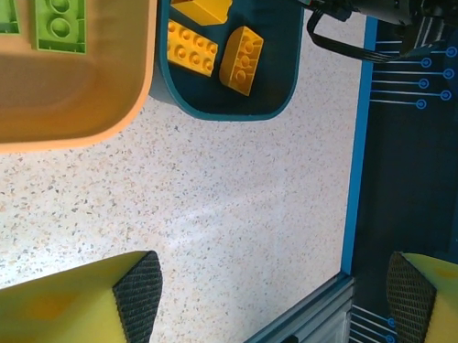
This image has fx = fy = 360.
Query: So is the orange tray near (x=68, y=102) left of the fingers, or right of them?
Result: left
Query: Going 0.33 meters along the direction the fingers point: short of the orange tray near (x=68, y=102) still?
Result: no
